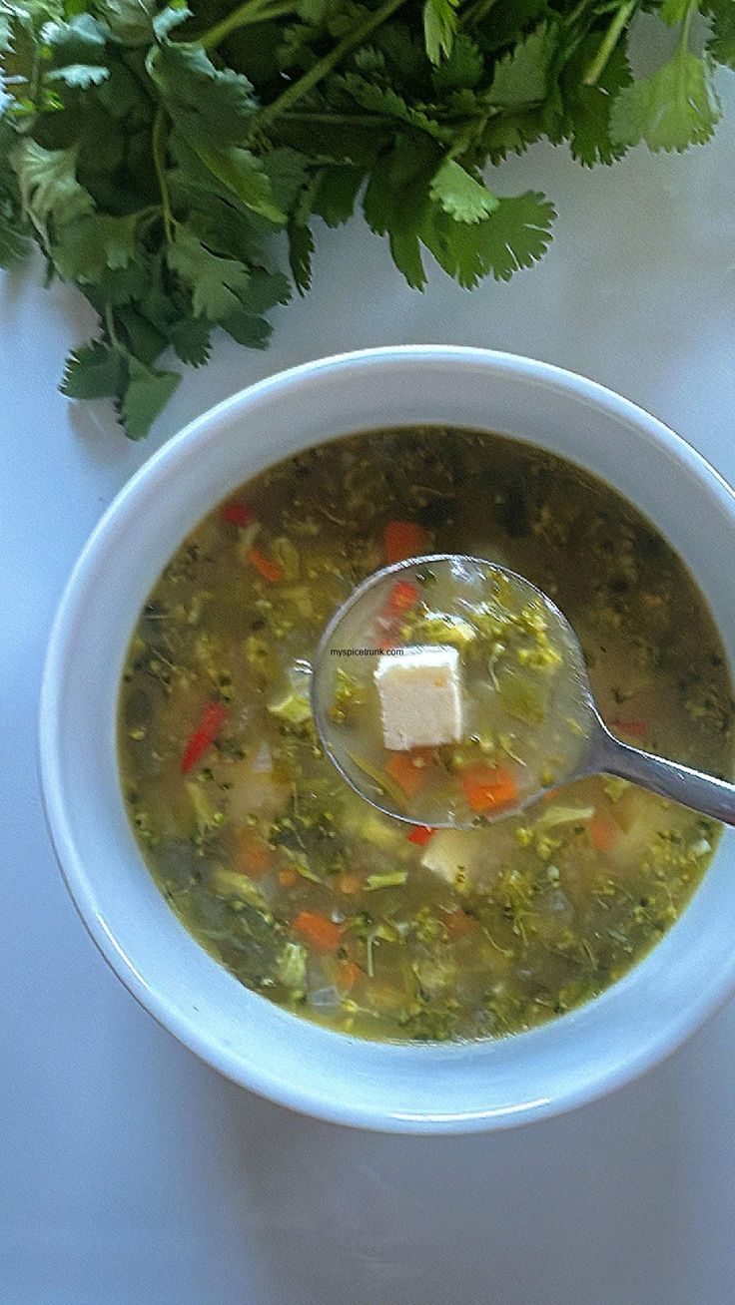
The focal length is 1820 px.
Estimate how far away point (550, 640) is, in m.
0.323
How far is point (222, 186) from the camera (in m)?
0.317
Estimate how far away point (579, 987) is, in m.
0.329
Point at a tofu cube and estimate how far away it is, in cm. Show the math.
Location: (419, 697)
Edge pixels: (417, 746), (421, 648)
Apparent span = sqrt((421 - 417)^2 + (746 - 648)^2) = 98 px
Physical span: about 1.7 cm
Distance from the camera = focal length * physical span / apparent span = 1820 * 1.7 / 98 = 31.6 cm
